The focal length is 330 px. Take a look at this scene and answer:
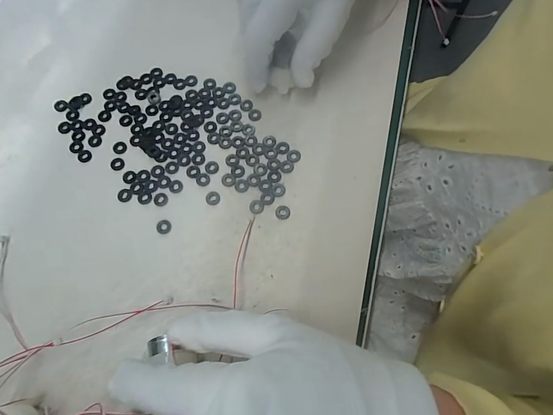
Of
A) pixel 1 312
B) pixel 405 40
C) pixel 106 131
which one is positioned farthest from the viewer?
pixel 405 40

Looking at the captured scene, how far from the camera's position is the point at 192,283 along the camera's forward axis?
22.6 centimetres

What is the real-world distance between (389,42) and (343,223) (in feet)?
0.59

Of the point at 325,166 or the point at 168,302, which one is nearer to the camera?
the point at 168,302

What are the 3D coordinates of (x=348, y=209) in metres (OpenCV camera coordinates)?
(0.051, 0.001, 0.242)

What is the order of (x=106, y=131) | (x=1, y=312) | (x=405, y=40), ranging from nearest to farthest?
(x=1, y=312), (x=106, y=131), (x=405, y=40)

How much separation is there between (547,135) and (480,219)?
6.5cm

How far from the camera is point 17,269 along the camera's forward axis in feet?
0.73

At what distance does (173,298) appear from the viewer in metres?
0.22

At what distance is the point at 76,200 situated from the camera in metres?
0.24

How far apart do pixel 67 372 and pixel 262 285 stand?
5.49 inches

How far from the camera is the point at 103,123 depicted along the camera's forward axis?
26.2 centimetres

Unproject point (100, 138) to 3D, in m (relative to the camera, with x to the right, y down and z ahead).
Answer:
(-0.144, -0.057, 0.258)

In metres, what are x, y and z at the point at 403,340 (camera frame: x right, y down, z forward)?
(0.128, 0.135, 0.342)

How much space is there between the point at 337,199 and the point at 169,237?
12.7cm

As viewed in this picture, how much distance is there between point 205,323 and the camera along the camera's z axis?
0.18 m

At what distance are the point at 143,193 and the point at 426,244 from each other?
24.2cm

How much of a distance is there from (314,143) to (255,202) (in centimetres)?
6.8

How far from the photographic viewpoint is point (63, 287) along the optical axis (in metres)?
0.22

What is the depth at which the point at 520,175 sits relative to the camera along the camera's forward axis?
21.0 centimetres

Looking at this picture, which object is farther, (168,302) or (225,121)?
(225,121)

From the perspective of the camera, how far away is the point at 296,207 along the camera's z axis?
24.4 cm

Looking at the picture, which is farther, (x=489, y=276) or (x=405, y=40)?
(x=405, y=40)
